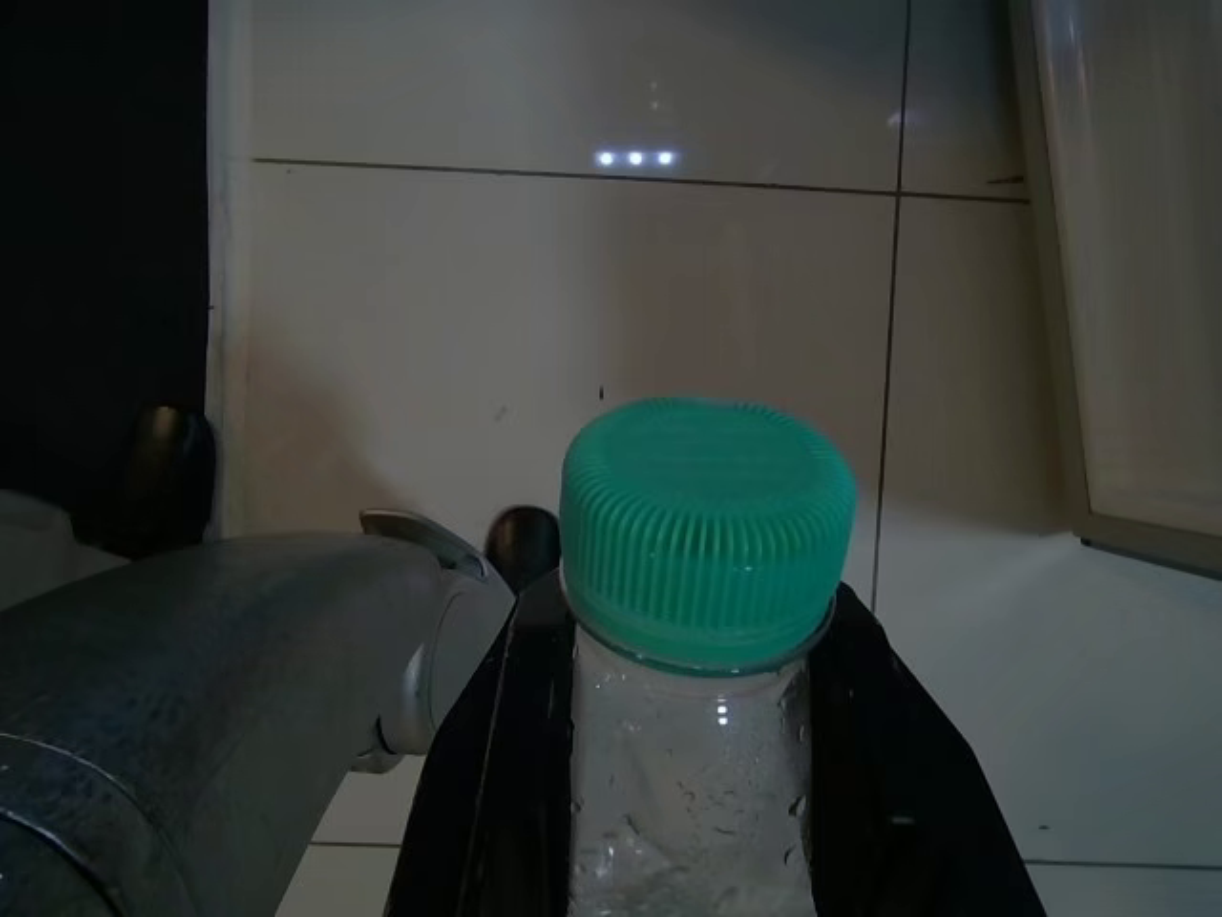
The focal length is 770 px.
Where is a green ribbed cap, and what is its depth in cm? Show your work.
Pixel: (707, 511)
Endpoints: (560, 521), (846, 547)
Span in pixels = sqrt((846 - 560)**2 + (547 - 521)**2) = 287 px
Real span ~ 2.7 cm
Distance = focal length * real span / span in pixels = 770 * 2.7 / 287 = 7.2 cm
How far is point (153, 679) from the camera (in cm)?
15.3
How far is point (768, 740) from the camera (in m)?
0.08
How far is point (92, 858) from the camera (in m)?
0.12
